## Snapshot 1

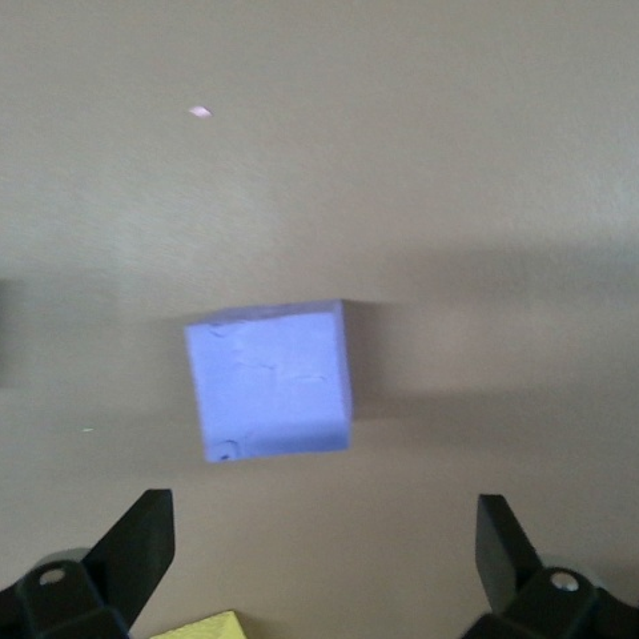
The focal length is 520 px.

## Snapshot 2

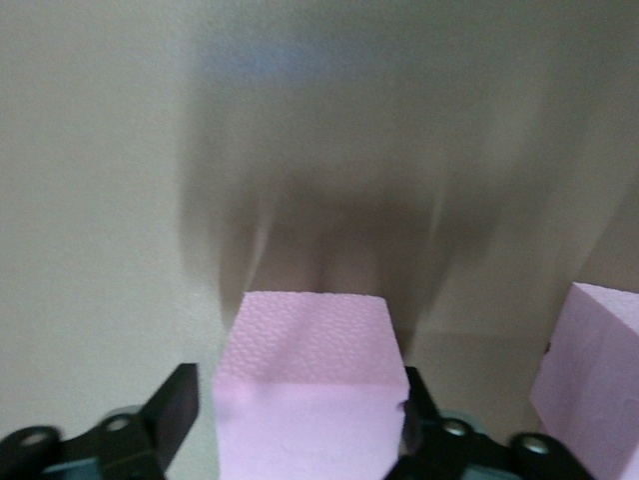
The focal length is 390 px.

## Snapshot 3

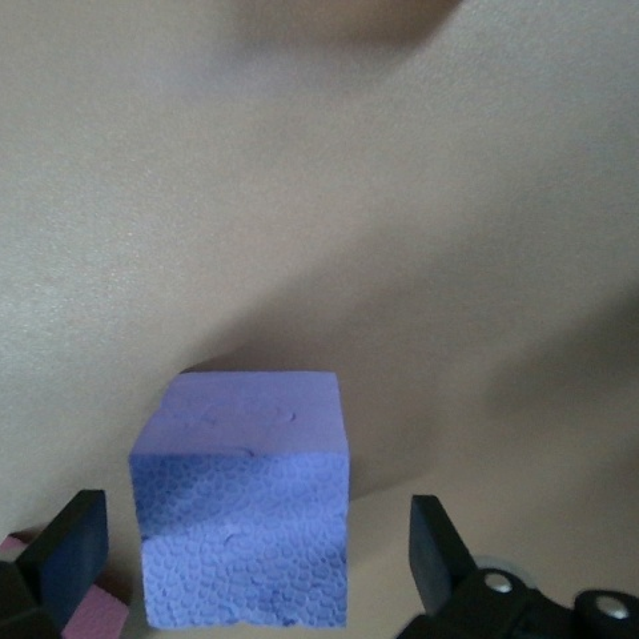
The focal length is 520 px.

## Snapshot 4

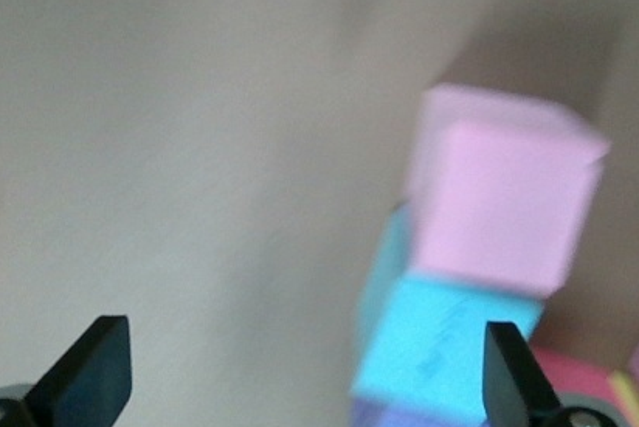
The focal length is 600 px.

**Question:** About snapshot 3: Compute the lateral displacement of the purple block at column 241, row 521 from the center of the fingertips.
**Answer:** 3 mm left

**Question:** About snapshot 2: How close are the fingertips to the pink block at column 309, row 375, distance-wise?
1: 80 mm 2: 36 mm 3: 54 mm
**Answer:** 3

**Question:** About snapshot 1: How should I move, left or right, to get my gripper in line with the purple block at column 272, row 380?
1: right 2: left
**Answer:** 2

